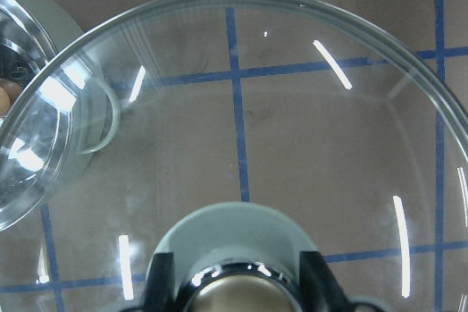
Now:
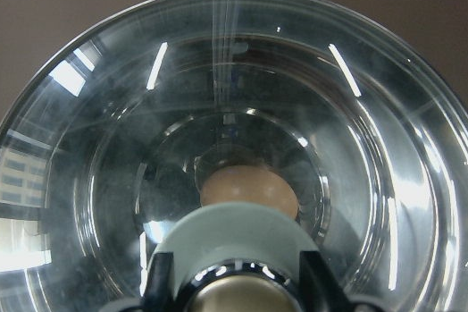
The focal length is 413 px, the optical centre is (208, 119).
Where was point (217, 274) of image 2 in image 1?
moved
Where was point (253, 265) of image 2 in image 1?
moved
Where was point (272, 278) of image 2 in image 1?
moved
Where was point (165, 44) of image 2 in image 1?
out of view
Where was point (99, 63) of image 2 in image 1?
out of view
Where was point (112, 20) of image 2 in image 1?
out of view
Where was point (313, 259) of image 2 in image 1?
on the gripper
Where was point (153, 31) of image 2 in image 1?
out of view
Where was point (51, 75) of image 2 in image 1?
out of view
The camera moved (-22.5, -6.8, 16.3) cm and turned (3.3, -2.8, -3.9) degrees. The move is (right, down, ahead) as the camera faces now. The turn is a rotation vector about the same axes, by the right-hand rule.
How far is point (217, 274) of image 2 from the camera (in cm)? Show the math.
In image 1: it moved, so can't triangulate
Depth ~ 13.3 cm
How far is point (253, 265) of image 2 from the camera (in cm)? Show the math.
In image 1: it moved, so can't triangulate
Depth ~ 13.6 cm
